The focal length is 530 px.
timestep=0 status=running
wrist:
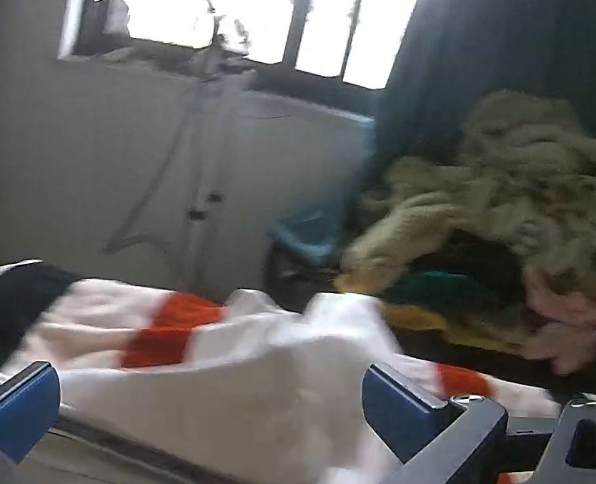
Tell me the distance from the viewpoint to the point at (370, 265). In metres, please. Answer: 1.42 m
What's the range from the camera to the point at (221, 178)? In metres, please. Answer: 1.75 m
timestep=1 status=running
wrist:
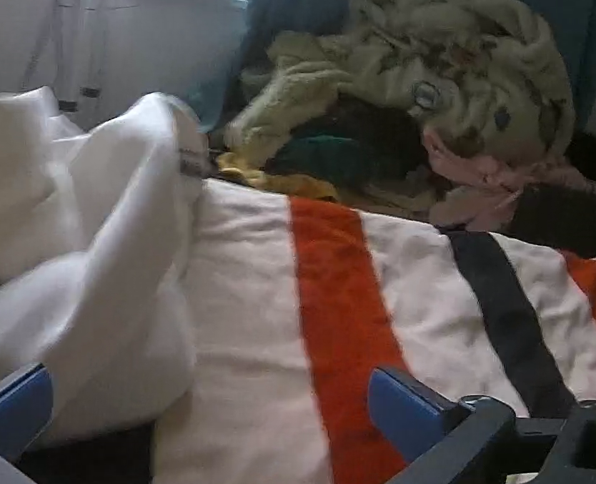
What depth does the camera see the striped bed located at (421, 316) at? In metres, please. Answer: 0.53 m
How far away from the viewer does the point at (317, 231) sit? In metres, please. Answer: 0.62 m
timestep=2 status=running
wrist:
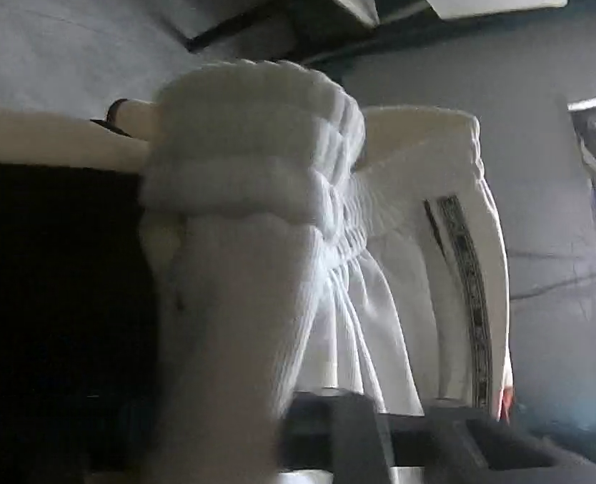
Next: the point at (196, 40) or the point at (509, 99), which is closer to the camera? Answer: The point at (196, 40)
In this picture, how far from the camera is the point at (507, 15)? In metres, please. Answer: 1.69 m
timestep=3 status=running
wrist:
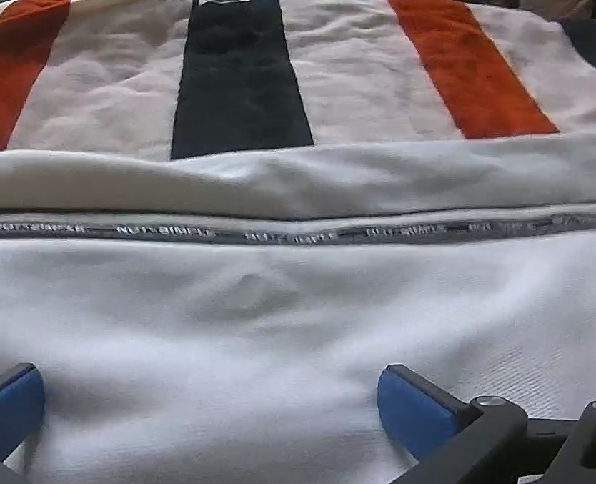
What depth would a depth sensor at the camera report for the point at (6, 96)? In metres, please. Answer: 0.35 m
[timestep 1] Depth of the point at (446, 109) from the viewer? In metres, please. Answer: 1.36 m
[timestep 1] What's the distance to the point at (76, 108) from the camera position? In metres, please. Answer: 1.41 m
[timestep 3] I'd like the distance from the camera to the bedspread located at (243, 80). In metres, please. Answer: 0.40 m
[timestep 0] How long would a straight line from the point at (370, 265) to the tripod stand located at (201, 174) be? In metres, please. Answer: 0.67 m
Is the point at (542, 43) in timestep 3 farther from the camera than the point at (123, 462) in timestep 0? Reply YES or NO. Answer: YES
